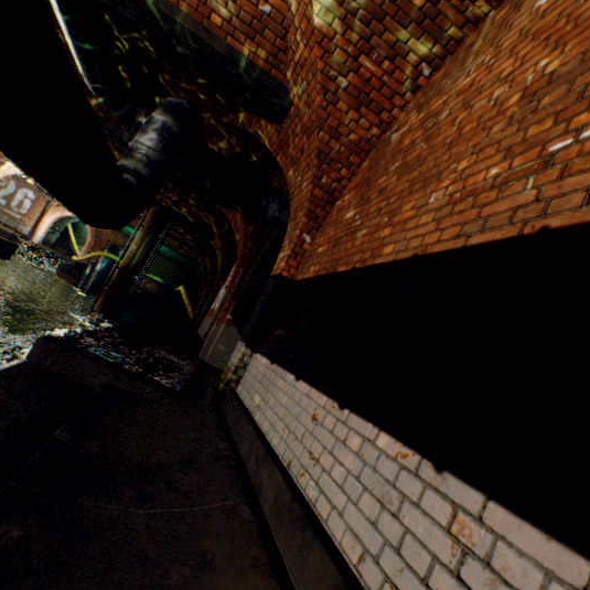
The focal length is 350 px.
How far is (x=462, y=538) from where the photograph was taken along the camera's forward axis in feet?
3.70

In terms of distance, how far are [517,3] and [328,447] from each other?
3.54m

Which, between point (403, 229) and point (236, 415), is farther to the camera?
point (236, 415)

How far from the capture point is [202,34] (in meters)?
4.33

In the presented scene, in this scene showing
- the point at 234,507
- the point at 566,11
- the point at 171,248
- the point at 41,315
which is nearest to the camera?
the point at 234,507

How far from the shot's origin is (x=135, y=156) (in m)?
4.58

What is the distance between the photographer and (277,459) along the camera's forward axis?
242cm

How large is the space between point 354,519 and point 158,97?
7927 millimetres

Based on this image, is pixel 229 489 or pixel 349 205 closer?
pixel 229 489

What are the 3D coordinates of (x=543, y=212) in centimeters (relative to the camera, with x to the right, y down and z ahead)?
(104, -34, 156)

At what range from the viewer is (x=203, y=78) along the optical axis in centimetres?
554

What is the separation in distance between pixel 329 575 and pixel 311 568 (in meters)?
0.14

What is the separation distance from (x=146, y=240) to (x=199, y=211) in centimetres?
421

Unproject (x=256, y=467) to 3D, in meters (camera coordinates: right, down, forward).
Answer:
(-0.28, 1.26, 2.50)

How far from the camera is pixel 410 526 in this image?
131 centimetres

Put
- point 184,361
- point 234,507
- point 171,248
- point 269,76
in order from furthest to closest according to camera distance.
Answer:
point 171,248 > point 184,361 > point 269,76 > point 234,507

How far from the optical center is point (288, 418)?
2682 millimetres

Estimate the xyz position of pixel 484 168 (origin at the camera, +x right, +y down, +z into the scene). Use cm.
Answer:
(108, -72, 212)

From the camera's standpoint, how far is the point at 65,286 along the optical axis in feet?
90.7

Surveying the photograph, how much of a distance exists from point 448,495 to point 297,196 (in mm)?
4361

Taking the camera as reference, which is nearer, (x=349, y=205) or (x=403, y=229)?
(x=403, y=229)

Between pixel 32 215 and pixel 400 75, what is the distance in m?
34.5

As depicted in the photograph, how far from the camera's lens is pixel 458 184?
2276 millimetres
